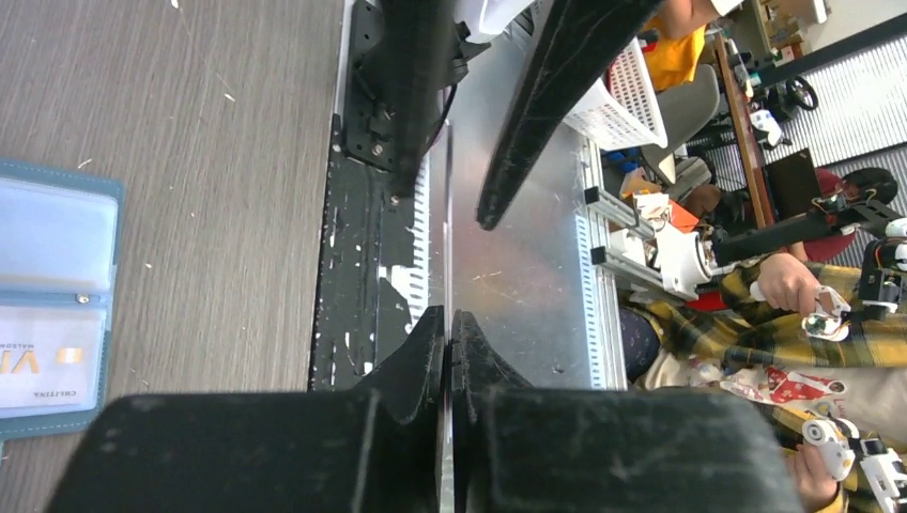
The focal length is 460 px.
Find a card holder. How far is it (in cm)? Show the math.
Location: (61, 205)
Opposite edges: (61, 170), (61, 432)
Span in the image = 432 - 170 = 262 px
Actual span ≈ 16.0 cm
Distance from the camera = focal length × actual span / span in the image = 460 × 16.0 / 262 = 28.1 cm
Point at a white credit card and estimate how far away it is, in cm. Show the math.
Location: (51, 337)
Opposite edges: (52, 308), (52, 406)
Span in the image = 406 - 308 = 98 px
Actual span ≈ 5.6 cm
Distance from the camera = focal length × actual span / span in the image = 460 × 5.6 / 98 = 26.3 cm
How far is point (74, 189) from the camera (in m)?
0.293
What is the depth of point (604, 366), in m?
0.758
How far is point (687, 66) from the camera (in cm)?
137.9
